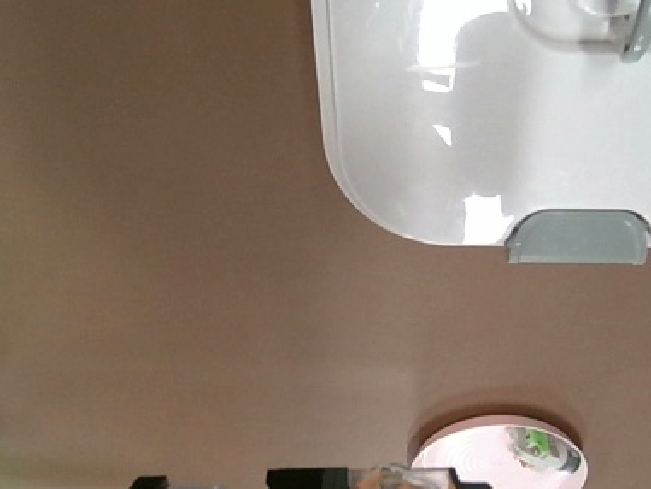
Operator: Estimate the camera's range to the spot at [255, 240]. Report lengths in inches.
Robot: 20.6
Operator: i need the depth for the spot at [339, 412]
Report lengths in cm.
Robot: 65.7
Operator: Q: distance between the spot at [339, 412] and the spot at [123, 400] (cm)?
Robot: 21.9
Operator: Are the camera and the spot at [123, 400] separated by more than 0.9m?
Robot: no
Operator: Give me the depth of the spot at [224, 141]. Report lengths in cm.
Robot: 46.9
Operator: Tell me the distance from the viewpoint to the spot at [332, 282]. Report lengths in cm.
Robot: 54.5
